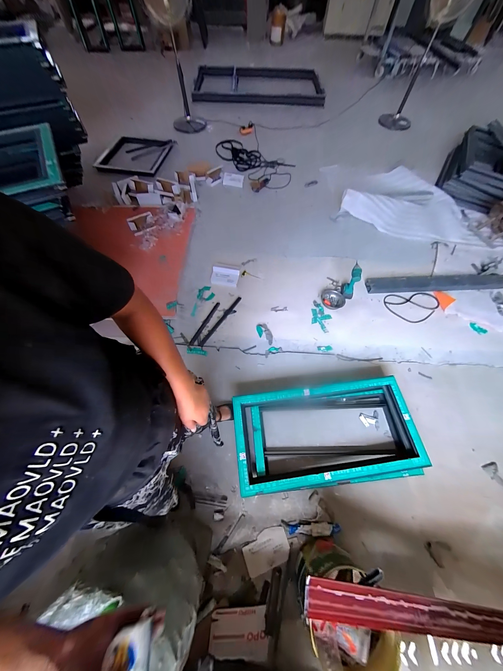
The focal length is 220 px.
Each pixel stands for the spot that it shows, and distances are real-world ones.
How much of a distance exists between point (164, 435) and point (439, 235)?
2789 millimetres

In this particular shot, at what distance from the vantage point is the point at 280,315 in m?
1.662

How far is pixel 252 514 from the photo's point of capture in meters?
1.145

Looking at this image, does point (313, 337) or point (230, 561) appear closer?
point (230, 561)

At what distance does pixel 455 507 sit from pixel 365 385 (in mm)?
776

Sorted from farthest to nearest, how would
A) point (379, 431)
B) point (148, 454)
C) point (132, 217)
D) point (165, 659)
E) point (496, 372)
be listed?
point (132, 217) > point (496, 372) > point (379, 431) > point (165, 659) > point (148, 454)

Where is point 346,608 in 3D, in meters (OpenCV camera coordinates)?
(0.313, 0.893, 0.713)

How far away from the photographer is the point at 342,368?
1522mm

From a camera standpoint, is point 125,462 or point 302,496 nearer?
point 125,462

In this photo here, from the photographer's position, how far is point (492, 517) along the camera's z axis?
115.7cm

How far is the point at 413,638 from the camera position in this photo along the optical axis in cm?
98.7

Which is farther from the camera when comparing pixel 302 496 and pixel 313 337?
pixel 313 337

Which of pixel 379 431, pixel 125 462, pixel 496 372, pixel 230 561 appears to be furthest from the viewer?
pixel 496 372

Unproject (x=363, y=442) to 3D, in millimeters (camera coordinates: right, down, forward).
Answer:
(675, 644, 1315)

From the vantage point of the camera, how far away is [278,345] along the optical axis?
155.6 centimetres

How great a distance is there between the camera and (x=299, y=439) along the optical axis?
1.300 meters

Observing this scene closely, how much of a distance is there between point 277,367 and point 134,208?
2.083 meters

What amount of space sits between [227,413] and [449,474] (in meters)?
1.339

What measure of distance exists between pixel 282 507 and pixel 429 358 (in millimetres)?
1393

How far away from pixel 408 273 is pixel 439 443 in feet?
4.781

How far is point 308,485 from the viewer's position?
111.1 centimetres

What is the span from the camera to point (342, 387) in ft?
4.211

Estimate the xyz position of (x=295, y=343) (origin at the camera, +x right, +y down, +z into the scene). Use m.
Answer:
(0.317, 0.056, 1.566)
